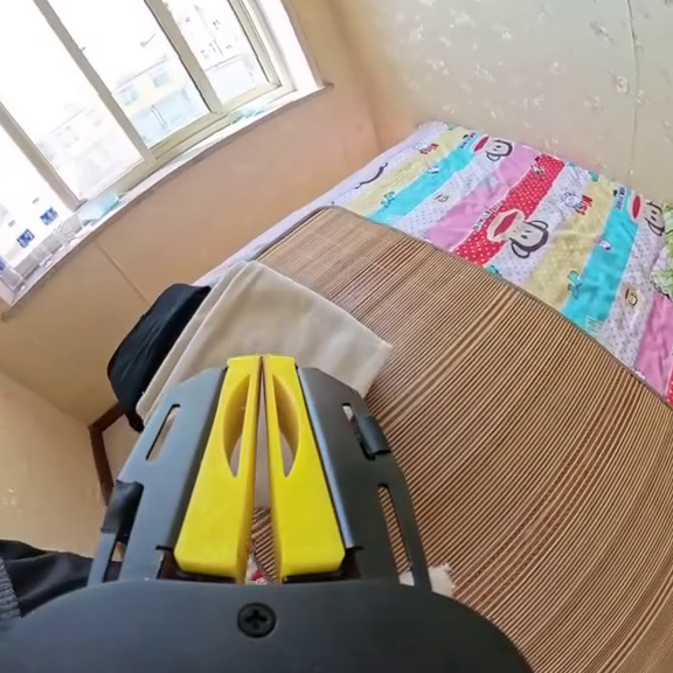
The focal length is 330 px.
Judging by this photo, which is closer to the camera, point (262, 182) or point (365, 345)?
point (365, 345)

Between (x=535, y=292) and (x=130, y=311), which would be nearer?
(x=535, y=292)

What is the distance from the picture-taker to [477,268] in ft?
2.59

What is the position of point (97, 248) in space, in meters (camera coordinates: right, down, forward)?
(-0.925, -0.382, 1.055)

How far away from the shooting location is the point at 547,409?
0.56 meters

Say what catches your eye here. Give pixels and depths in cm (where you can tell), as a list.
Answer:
- pale folded cloth (269,321): 46.2 cm
- black pants (152,342)
- straw mat (550,486)
- colourful cartoon sheet (606,238)

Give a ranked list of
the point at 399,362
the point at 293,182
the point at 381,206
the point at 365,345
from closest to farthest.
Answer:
the point at 365,345
the point at 399,362
the point at 381,206
the point at 293,182

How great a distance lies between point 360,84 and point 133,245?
1327mm

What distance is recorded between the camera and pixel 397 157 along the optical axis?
1.20 meters

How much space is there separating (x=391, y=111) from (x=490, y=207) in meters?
0.89

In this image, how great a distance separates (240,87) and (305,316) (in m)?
1.47

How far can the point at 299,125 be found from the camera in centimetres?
133.1

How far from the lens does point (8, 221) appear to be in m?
0.83

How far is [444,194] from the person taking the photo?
99.7 centimetres

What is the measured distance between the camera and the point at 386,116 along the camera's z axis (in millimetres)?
1477

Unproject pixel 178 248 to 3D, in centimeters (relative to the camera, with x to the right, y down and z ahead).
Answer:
(-66.2, -39.6, 127.8)

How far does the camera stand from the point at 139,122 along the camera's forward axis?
42.24 inches

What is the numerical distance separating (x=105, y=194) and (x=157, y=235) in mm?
295
